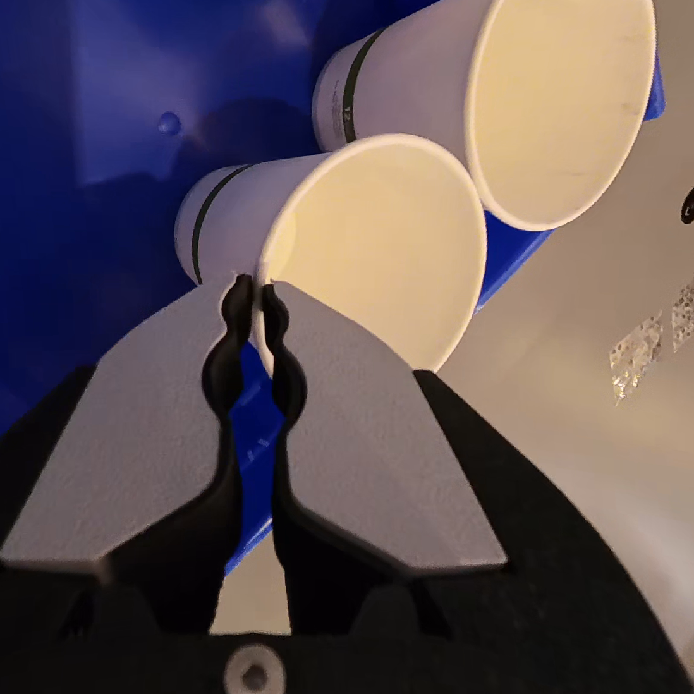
How far does the camera sit from the spot at pixel (x=85, y=454)? Use centimeters. Answer in JSON. Answer: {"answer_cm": 7.1}
what is distance of the spot at pixel (x=207, y=256) to the camera
Use centimeters. Answer in JSON. Answer: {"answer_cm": 17.6}
How far off is the spot at pixel (x=311, y=36) from whoever took this picture? Use centimeters. Answer in JSON. Answer: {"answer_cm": 22.9}
What's the camera depth reading for the spot at pixel (x=553, y=16)? Use centimeters. Answer in JSON. Answer: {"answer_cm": 17.8}
Could you estimate how far the spot at pixel (x=489, y=340) is from the camera? Use centimeters. Answer in JSON. Answer: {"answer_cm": 39.4}
Give me the range from the camera to the spot at pixel (x=383, y=536). Use centimeters. Answer in JSON. Answer: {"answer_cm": 6.9}
Estimate the camera's range to the spot at pixel (x=523, y=11). Use centimeters. Answer in JSON. Answer: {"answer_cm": 17.2}
